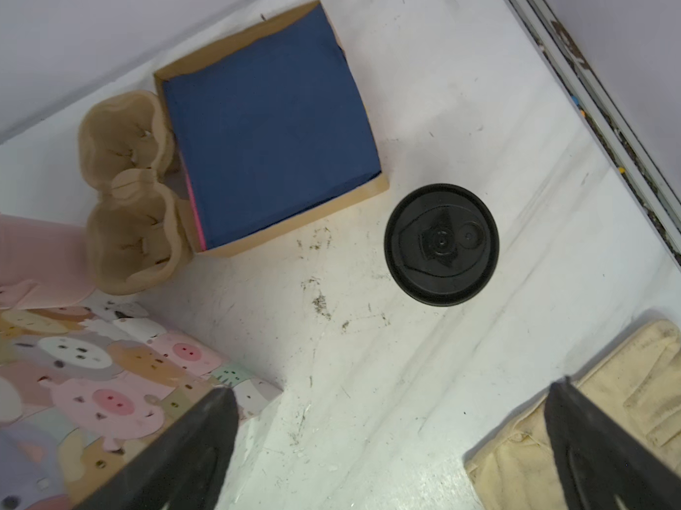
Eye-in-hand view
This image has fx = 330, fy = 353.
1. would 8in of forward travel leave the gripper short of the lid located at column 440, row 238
No.
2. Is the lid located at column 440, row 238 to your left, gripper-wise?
No.
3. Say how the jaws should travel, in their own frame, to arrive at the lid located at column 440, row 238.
Right 1.6in, down 1.5in, forward 5.8in.
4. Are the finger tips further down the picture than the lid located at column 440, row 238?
Yes.
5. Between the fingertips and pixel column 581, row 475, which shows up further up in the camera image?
The fingertips.
